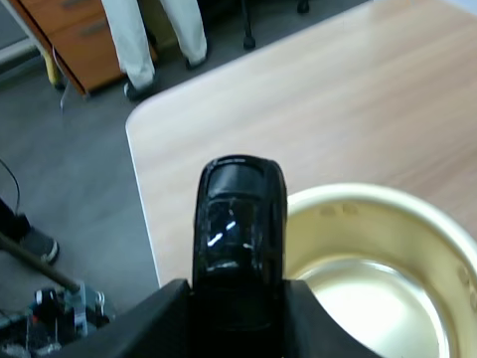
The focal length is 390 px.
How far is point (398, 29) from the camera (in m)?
0.477
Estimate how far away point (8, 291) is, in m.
1.156
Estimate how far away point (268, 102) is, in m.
0.445
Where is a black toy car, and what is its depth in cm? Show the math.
Position in the image: (240, 263)
Edge pixels: (193, 268), (282, 270)
Size in the image = √((282 − 193)² + (270 − 268)²) = 89 px
Actual size ≈ 2.6 cm
Depth = focal length × actual size ÷ size in the image = 390 × 2.6 ÷ 89 = 11.4 cm
